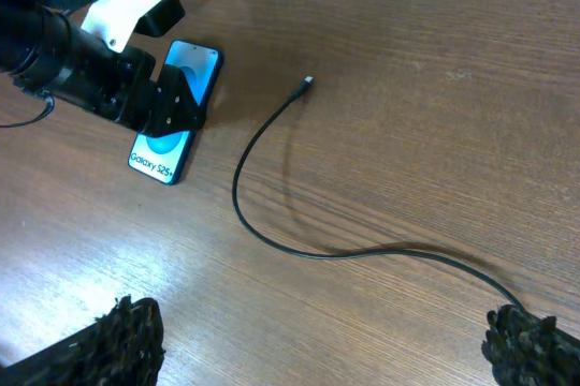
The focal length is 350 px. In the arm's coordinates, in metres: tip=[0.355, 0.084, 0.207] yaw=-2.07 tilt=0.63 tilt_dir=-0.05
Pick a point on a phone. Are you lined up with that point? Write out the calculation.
Phone: pixel (158, 154)
Spot straight below the gripper: (409, 265)
Gap right in the picture ≈ -0.270 m
Gap up in the picture ≈ 0.113 m
Picture right, in the arm's axes = (cos(yaw), sin(yaw)) = (cos(-2.07), sin(-2.07)) = (-0.479, -0.878)
Picture up, in the arm's axes = (-sin(yaw), cos(yaw)) = (0.878, -0.479)
Move = gap right · picture right + gap up · picture up = -0.270 · (-0.479, -0.878) + 0.113 · (0.878, -0.479) = (0.229, 0.183) m
Target = tip + move = (0.355, 0.084) + (0.229, 0.183) = (0.584, 0.267) m
Length of the move = √(0.229² + 0.183²) = 0.293 m
Lined up (within 0.02 m)? 0.293 ≥ 0.02, so no
